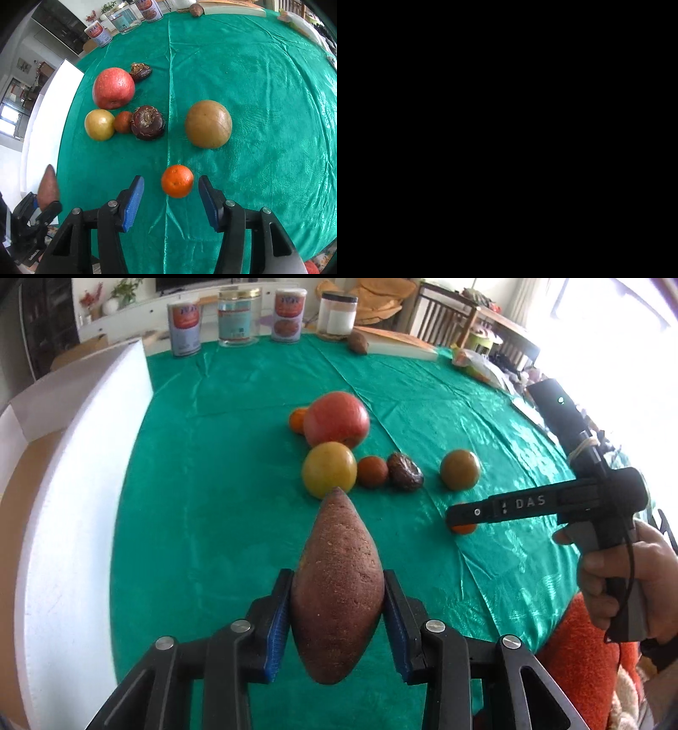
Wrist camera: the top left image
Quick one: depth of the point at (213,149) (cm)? 13.6 centimetres.
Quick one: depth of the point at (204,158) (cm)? 13.7 centimetres.
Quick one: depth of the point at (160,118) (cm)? 15.1 centimetres.
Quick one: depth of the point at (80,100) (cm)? 27.2 centimetres.
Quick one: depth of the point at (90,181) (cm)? 18.7 centimetres.
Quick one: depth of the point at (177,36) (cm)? 21.1 centimetres.
